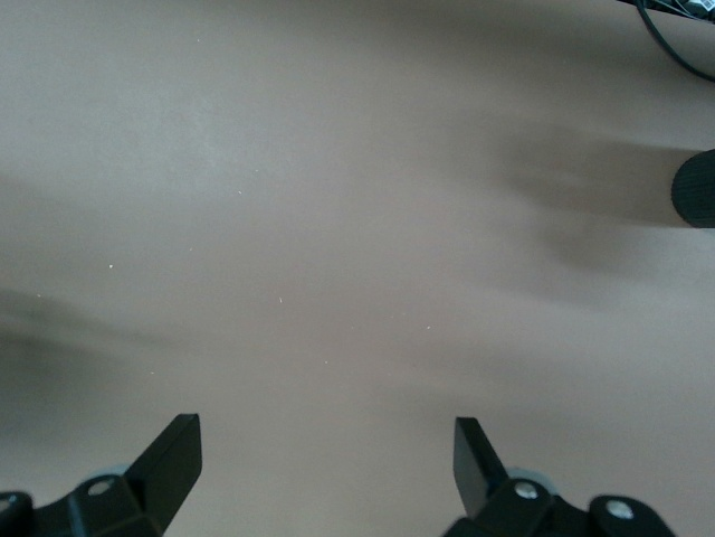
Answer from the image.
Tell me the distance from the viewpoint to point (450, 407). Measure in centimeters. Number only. 56.5
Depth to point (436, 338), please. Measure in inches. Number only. 21.9
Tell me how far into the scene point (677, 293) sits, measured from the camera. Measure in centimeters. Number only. 54.7
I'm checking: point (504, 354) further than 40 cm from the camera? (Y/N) Y
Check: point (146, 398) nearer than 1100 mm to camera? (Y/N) Y
